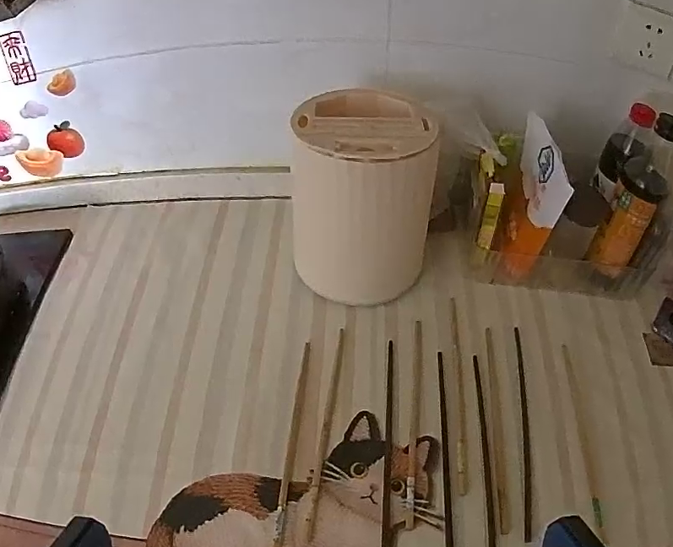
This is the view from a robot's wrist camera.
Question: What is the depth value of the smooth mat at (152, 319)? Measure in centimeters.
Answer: 46.4 centimeters

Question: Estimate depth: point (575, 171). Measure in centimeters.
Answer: 55.1 centimeters

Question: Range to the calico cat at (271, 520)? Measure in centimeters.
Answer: 34.4 centimeters

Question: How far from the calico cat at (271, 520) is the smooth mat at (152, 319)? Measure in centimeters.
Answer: 22.1 centimeters

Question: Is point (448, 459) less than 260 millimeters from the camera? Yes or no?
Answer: no

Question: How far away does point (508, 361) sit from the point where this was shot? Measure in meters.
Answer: 0.444 meters

